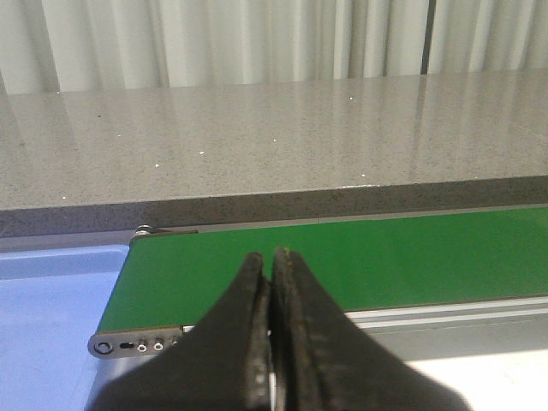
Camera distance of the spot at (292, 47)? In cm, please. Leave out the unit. 110.9
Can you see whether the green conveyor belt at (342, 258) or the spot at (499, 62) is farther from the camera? spot at (499, 62)
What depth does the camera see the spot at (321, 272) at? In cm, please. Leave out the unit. 42.8
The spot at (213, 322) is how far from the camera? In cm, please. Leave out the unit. 8.0
